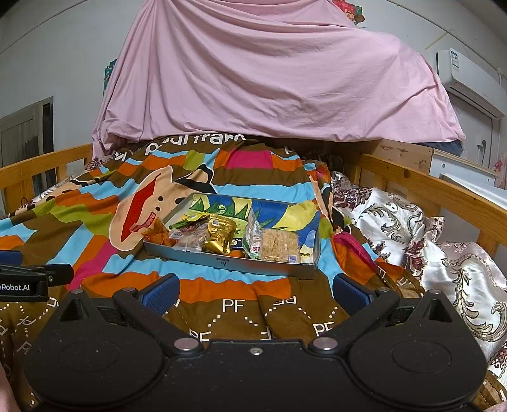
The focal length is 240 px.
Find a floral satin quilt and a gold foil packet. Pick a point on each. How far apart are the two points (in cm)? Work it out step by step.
Floral satin quilt: at (427, 237), depth ≈ 32.8 cm
Gold foil packet: at (220, 236), depth ≈ 46.9 cm
Offset across the image ≈ 36.6 cm
Depth offset = 46.9 - 32.8 = 14.1 cm
Straight-line distance = √(offset across the image² + depth offset²) = √(36.6² + 14.1²) = 39.2 cm
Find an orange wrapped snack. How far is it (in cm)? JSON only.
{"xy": [156, 234], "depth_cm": 46.0}
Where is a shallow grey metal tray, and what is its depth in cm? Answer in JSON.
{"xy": [227, 262], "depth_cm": 42.2}
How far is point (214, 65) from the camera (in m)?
0.821
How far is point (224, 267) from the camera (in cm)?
43.0
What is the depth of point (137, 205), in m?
0.567
